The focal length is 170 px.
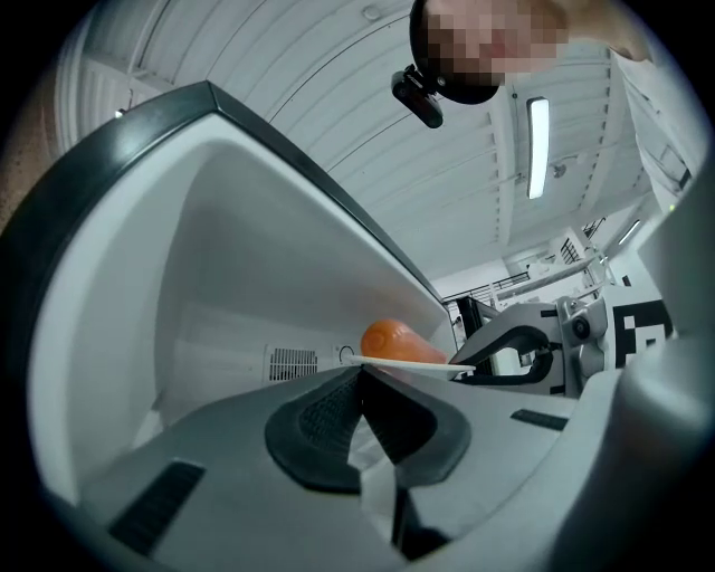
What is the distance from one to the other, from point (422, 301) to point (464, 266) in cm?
340.4

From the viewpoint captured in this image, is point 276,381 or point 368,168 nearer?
point 276,381

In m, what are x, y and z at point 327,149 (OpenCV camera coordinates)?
(-0.268, -1.197, 1.243)

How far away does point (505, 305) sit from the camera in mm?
1837

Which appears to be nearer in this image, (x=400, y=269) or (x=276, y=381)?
(x=400, y=269)

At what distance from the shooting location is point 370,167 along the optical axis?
4.666 ft

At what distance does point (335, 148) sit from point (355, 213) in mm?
1643

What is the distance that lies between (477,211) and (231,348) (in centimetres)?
268.0

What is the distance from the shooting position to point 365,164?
140.1cm

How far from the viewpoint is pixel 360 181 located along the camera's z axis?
1.57m

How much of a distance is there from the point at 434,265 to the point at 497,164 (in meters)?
2.08

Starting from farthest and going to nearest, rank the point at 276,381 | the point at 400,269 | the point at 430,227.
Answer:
the point at 430,227, the point at 276,381, the point at 400,269

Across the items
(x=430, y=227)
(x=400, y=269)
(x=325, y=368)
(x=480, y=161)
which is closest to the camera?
(x=400, y=269)

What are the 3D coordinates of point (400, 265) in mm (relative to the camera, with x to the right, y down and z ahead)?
(34, -16, 134)

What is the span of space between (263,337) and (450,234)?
8.999ft

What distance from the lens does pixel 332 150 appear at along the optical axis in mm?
1255

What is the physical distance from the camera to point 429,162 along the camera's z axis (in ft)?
4.46

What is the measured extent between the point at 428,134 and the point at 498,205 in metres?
1.44

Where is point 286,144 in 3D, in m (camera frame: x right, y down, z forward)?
(-0.034, -0.066, 0.062)

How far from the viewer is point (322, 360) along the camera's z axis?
0.27m

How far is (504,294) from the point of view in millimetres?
1918

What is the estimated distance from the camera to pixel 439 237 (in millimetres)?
2385
